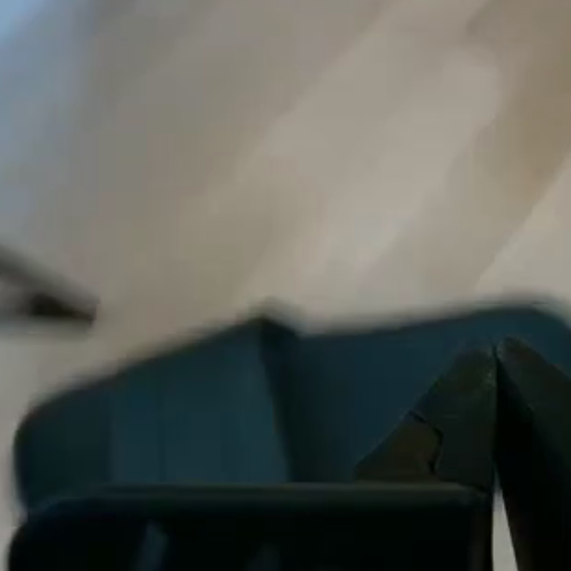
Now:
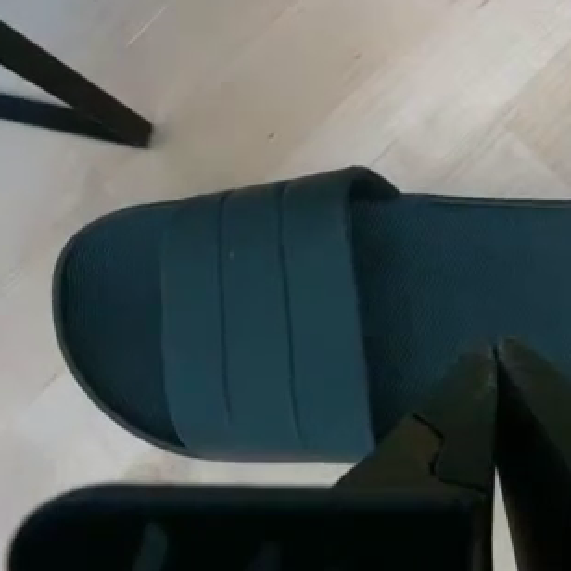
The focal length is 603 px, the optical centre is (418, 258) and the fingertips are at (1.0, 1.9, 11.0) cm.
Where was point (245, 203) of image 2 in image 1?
[173, 362]
